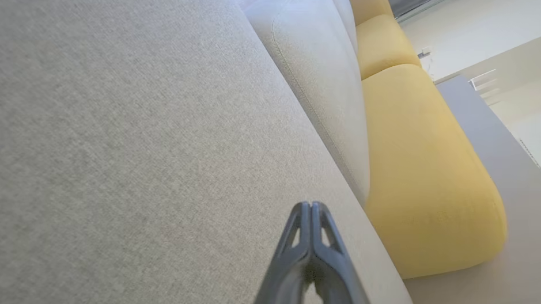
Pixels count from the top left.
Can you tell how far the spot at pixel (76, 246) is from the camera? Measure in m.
0.134 m.
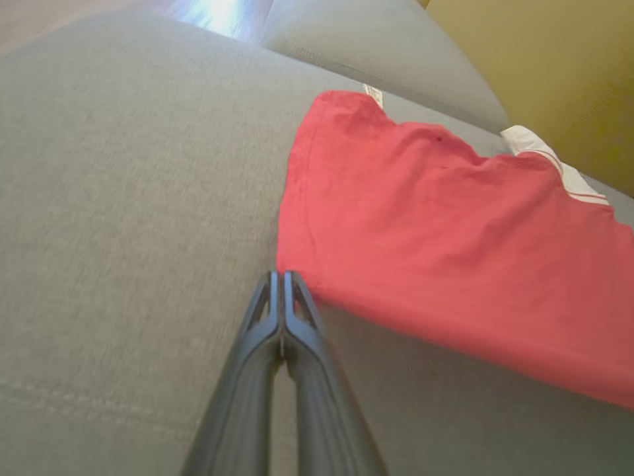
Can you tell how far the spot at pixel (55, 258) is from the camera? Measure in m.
0.163 m.
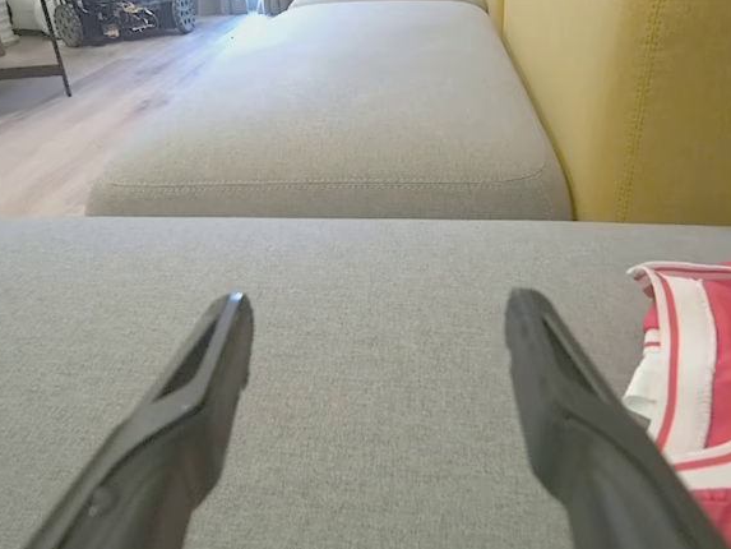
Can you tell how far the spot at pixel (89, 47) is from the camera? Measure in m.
3.127 m.
